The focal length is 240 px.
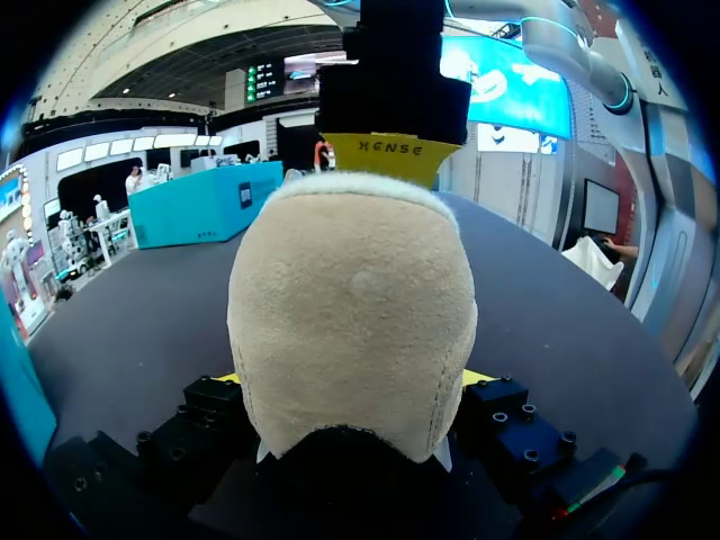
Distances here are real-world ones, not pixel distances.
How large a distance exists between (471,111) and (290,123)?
16.934 feet

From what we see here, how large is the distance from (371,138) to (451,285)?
0.041m

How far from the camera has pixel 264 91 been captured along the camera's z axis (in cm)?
430.9

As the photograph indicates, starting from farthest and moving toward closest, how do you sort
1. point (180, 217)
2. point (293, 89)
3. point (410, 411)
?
point (293, 89) → point (180, 217) → point (410, 411)

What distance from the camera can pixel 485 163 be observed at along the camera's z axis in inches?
151.59

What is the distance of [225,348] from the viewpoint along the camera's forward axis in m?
0.162

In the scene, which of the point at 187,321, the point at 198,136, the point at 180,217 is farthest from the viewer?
the point at 198,136

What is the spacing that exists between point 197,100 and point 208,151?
1.955m

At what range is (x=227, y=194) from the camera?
0.382m

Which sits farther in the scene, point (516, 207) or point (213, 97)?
point (213, 97)

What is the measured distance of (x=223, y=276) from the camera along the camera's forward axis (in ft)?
0.894

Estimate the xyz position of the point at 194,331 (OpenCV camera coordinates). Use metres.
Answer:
(-0.149, 0.051, 0.175)

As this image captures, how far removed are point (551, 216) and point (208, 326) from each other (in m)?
2.142

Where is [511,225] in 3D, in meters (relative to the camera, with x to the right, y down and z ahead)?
(0.378, -0.123, 0.492)

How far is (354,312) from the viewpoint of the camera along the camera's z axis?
0.153ft

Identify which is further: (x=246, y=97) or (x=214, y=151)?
(x=214, y=151)

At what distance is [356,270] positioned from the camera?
0.150 ft

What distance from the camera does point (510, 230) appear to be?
18.09 inches

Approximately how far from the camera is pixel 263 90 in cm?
429.3

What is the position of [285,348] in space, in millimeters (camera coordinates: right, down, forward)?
(-16, 16, 48)

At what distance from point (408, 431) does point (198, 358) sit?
17.0 cm

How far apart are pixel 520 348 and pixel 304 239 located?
19.0 cm
